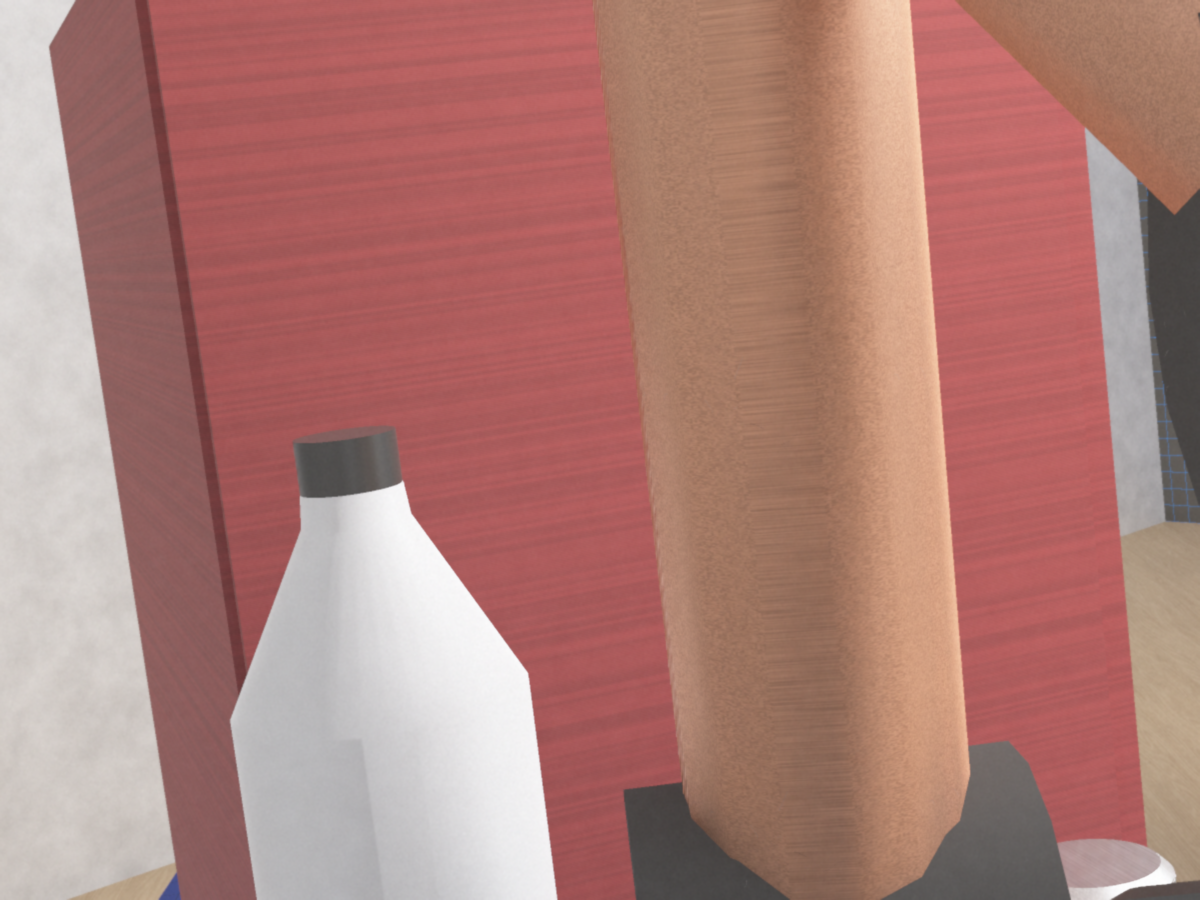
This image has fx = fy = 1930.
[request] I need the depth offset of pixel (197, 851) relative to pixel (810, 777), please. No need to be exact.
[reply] about 38 centimetres
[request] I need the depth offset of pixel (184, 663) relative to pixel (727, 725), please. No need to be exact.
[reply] about 30 centimetres
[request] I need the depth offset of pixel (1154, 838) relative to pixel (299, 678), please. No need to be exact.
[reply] about 215 centimetres
